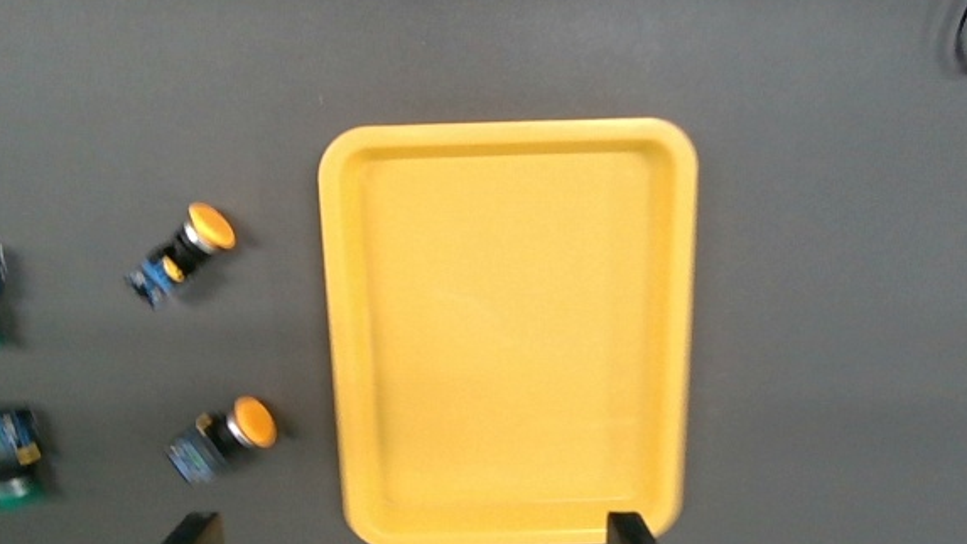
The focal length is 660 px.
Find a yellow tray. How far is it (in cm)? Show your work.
Position in the image: (508, 328)
Opposite edges: (330, 340), (691, 330)
Span in pixels = sqrt((691 - 330)**2 + (340 - 330)**2) = 361 px
True span ~ 26.9 cm
Distance = focal length * true span / span in pixels = 660 * 26.9 / 361 = 49.2 cm
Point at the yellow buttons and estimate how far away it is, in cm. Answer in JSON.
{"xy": [186, 249], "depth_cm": 47.5}
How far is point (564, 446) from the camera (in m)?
0.538
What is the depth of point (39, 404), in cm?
53.5
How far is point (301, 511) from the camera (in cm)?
55.7
